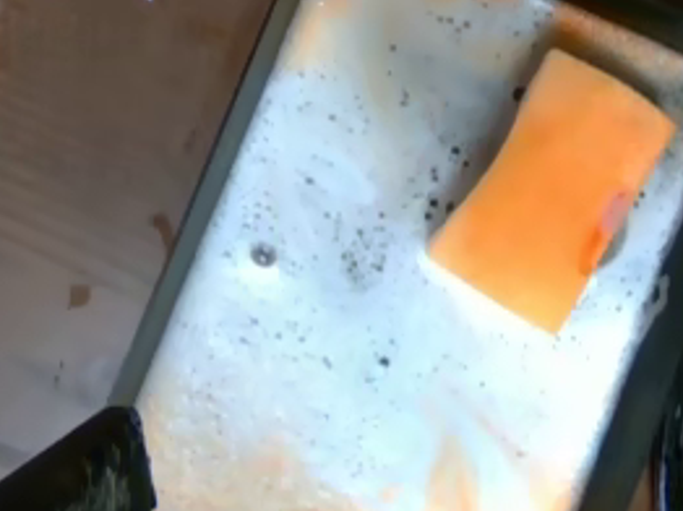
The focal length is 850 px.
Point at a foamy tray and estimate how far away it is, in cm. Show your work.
Pixel: (400, 441)
Opposite edges: (197, 194), (668, 385)
Apparent size = sqrt((668 - 197)**2 + (385 - 194)**2) = 508 px
True size ~ 19.9 cm
Depth = focal length * true size / apparent size = 850 * 19.9 / 508 = 33.3 cm
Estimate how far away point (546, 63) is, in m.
0.316
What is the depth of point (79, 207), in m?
0.322
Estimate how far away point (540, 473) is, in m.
0.332
